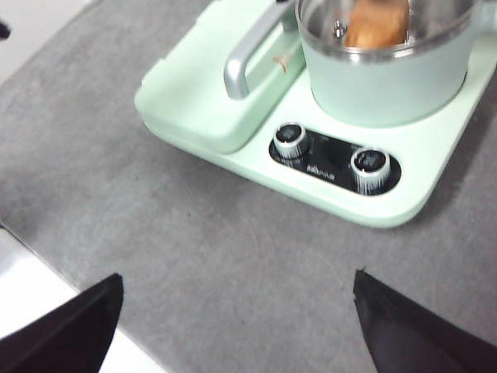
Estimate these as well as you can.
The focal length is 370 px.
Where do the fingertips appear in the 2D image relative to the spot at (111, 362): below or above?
above
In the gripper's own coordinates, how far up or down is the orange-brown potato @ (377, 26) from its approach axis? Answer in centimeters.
up by 9.1 centimeters
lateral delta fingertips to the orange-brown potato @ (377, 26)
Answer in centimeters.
right by 12.1 centimeters
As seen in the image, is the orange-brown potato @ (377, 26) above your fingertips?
yes
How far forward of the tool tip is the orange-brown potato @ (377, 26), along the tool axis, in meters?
about 0.255 meters
